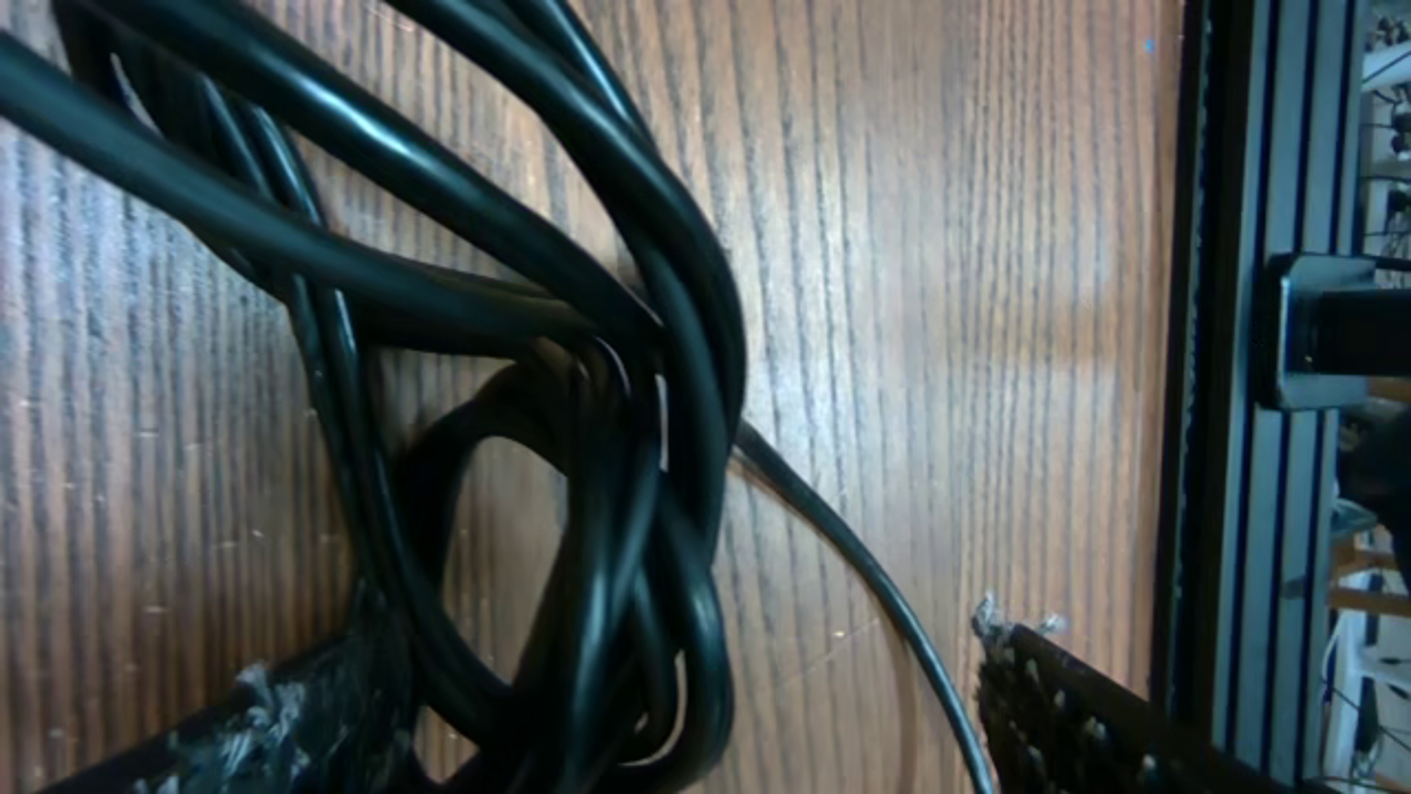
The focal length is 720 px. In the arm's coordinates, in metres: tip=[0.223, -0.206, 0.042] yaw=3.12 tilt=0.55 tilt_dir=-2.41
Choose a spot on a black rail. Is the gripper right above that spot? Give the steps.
Black rail: pixel (1257, 177)
Spot straight below the gripper: (588, 540)
Gap right in the picture ≈ 0.193 m
Gap up in the picture ≈ 0.090 m
Picture right, in the arm's axes = (cos(yaw), sin(yaw)) = (cos(3.12), sin(3.12)) = (-1.000, 0.022)
Picture up, in the arm's axes = (-sin(yaw), cos(yaw)) = (-0.022, -1.000)
Move = gap right × picture right + gap up × picture up = 0.193 × (-1.000, 0.022) + 0.090 × (-0.022, -1.000) = (-0.195, -0.086) m
Target = tip + move = (0.223, -0.206) + (-0.195, -0.086) = (0.028, -0.292) m
Distance to move = √((-0.195)² + (-0.086)²) = 0.213 m
Lined up (within 0.02 m)? 0.213 ≥ 0.02, so no
